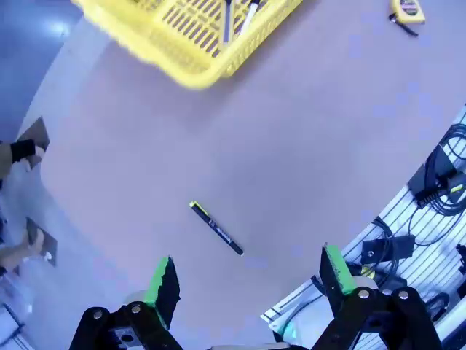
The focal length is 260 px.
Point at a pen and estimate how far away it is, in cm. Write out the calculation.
Location: (216, 228)
Edges: (191, 202), (243, 254)
Size in pixels = √((243 − 191)² + (254 − 202)²) = 74 px
Physical size ≈ 13.4 cm
Distance = focal length × physical size / size in pixels = 260 × 13.4 / 74 = 47.1 cm
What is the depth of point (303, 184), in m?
0.43
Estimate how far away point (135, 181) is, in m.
0.48
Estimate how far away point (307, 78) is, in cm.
39.9
